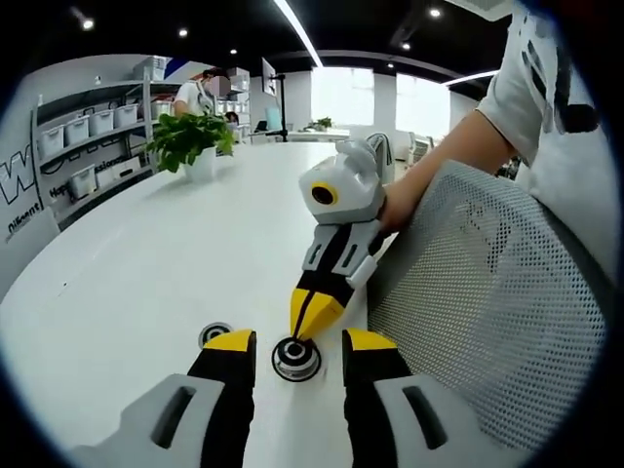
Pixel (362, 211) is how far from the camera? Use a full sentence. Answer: The range from the camera to pixel (362, 211) is 0.192 metres.
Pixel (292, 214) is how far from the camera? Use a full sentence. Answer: The range from the camera to pixel (292, 214) is 0.445 metres.
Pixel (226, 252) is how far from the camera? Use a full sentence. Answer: The range from the camera to pixel (226, 252) is 0.329 metres.
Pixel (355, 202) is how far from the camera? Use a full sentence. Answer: The range from the camera to pixel (355, 202) is 0.188 metres.
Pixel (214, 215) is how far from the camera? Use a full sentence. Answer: The range from the camera to pixel (214, 215) is 0.448 metres.
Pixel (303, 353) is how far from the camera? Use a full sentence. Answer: The range from the camera to pixel (303, 353) is 0.166 metres.
